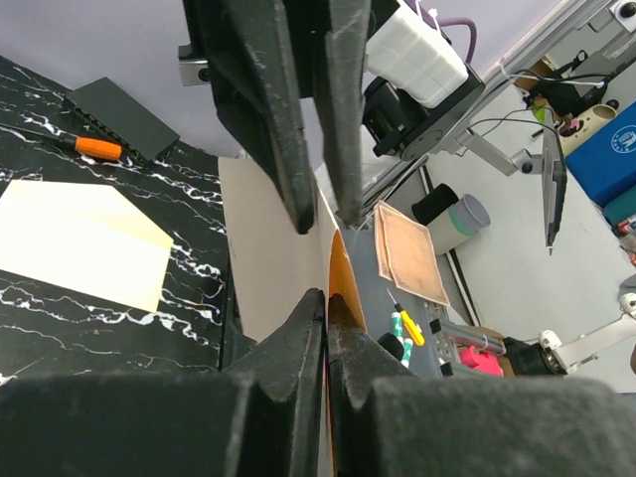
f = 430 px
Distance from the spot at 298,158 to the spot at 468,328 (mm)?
1042
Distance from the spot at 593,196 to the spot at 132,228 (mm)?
2511
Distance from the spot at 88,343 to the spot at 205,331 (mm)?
153
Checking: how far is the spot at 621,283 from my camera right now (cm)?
209.6
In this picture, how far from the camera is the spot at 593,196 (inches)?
92.7
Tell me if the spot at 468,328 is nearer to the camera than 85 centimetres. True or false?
False
